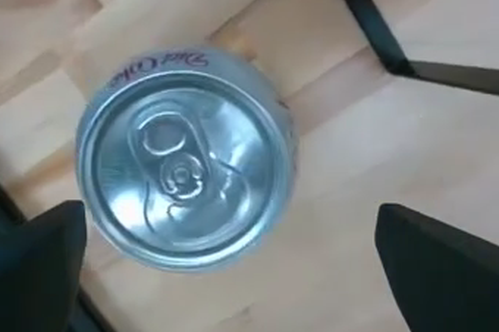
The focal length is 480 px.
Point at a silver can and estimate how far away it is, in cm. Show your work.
Position in the image: (187, 137)
Opposite edges: (186, 49), (186, 271)
Size in the image = 271 - 49 = 222 px
Real size: about 6.0 cm
Distance from the camera = focal length * real size / size in the image = 480 * 6.0 / 222 = 13.0 cm
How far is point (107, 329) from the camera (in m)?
0.273
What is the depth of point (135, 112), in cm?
12.1
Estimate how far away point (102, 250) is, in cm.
26.5
